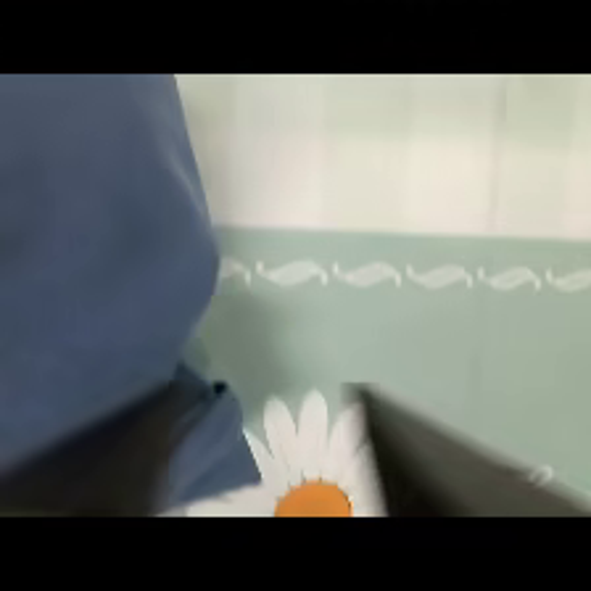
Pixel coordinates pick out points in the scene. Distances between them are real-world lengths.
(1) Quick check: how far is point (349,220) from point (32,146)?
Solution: ~5.3 inches
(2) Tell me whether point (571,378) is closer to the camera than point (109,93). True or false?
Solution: false
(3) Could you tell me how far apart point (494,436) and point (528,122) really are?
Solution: ~5.8 inches
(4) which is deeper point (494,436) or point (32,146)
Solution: point (494,436)
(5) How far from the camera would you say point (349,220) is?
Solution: ~11.1 inches
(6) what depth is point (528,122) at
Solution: ~11.3 inches
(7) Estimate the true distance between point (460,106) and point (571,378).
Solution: ~5.6 inches
